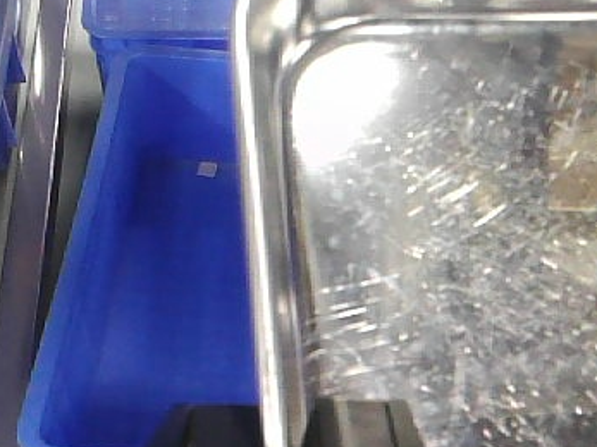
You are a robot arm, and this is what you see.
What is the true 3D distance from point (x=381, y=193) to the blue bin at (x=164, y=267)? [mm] 686mm
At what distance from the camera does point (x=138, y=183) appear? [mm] 861mm
